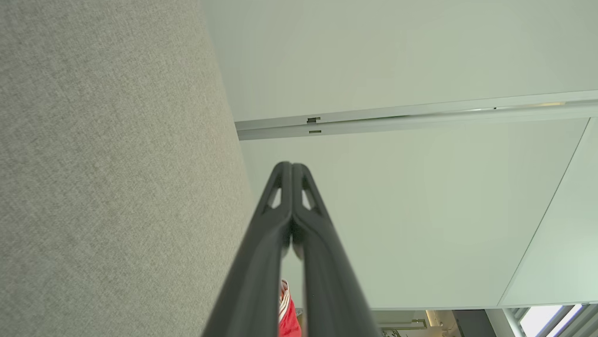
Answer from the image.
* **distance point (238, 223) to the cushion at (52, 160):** 283 millimeters
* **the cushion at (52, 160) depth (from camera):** 136 millimeters
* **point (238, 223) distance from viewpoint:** 404 millimeters
